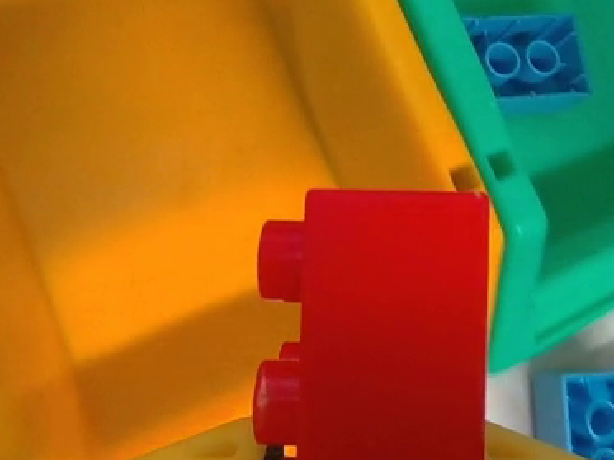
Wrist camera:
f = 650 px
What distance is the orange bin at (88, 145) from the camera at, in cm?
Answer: about 21.3 cm
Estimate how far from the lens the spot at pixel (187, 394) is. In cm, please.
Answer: about 20.7 cm
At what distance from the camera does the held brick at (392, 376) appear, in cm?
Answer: about 5.6 cm
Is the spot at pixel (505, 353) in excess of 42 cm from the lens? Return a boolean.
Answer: false
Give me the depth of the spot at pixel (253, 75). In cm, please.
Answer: about 22.6 cm
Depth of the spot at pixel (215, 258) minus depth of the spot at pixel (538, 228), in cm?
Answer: about 6.4 cm
